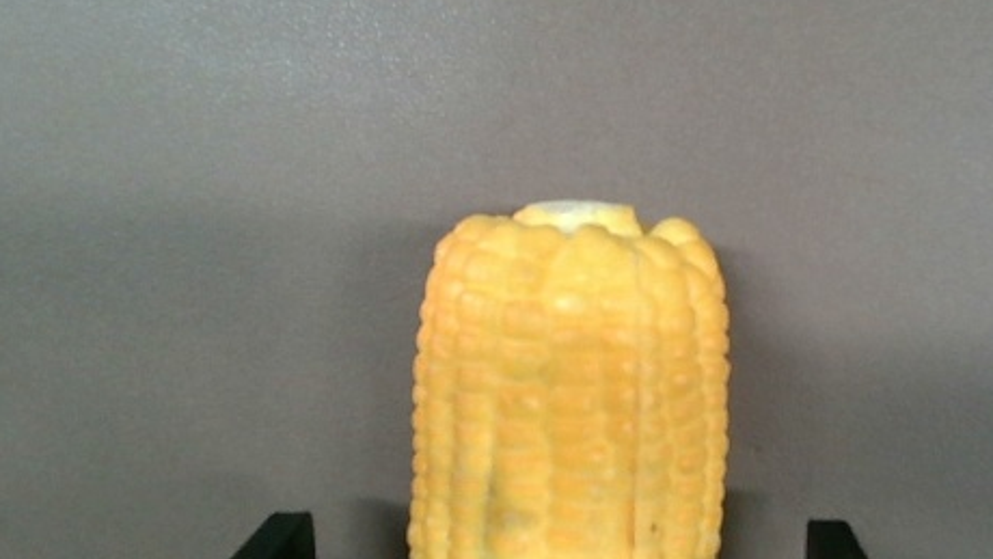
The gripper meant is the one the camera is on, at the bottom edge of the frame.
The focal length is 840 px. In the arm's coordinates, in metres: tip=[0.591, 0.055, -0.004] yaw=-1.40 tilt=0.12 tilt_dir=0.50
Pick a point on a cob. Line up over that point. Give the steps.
Cob: pixel (570, 450)
Spot straight below the gripper: (567, 538)
Offset right in the image ≈ 0.005 m
Offset up in the image ≈ 0.029 m
Image right, in the arm's axes = (cos(yaw), sin(yaw)) = (cos(-1.40), sin(-1.40)) = (0.170, -0.985)
Image up, in the arm's axes = (-sin(yaw), cos(yaw)) = (0.985, 0.170)
Move = offset right * image right + offset up * image up = 0.005 * (0.170, -0.985) + 0.029 * (0.985, 0.170) = (0.029, 0.000) m
Goal = tip + move = (0.591, 0.055) + (0.029, 0.000) = (0.620, 0.055) m
Length of the move = sqrt(0.029^2 + 0.000^2) = 0.029 m
Lined up before moving (within 0.02 m)? 0.029 >= 0.02, so no
